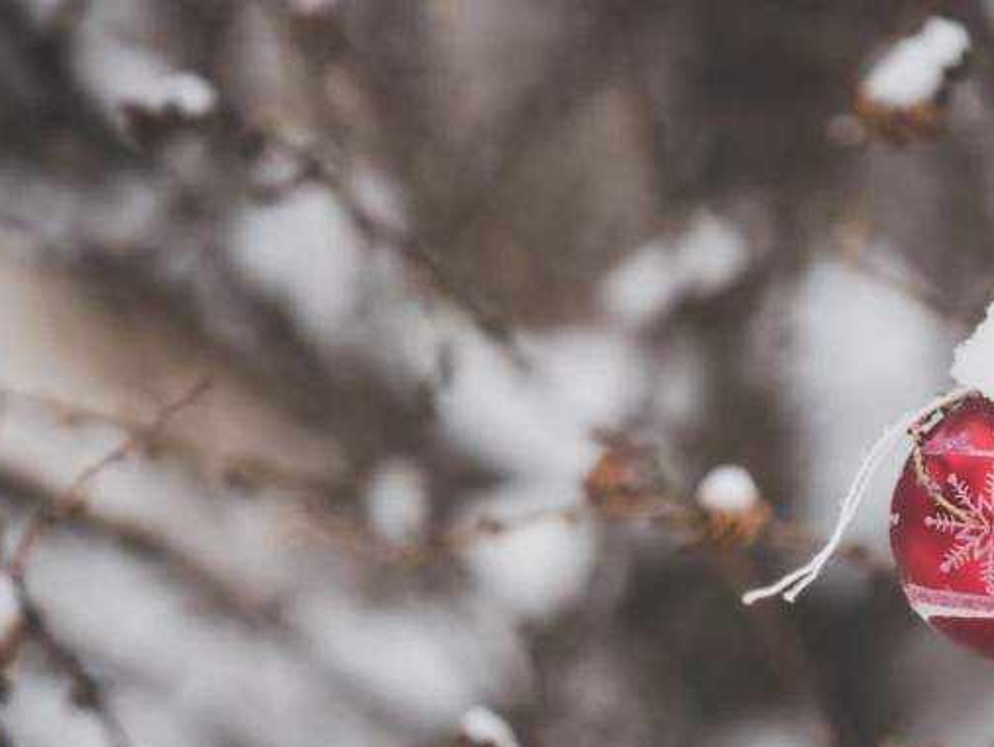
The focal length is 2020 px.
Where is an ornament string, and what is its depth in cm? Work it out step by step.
Pixel: (851, 502)
Edges: (751, 604), (969, 390)
Size in pixels = sqrt((969 - 751)^2 + (604 - 390)^2) = 305 px
True size: about 6.4 cm
Distance = focal length * true size / size in pixels = 2020 * 6.4 / 305 = 42.4 cm
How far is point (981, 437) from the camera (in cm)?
41.4
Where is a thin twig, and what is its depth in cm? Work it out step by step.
Pixel: (91, 474)
Edges: (6, 565), (207, 378)
Size in pixels = sqrt((207 - 6)^2 + (565 - 378)^2) = 275 px
True size: about 7.0 cm
Distance = focal length * true size / size in pixels = 2020 * 7.0 / 275 = 51.4 cm
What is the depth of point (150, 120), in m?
0.57
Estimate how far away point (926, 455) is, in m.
0.42
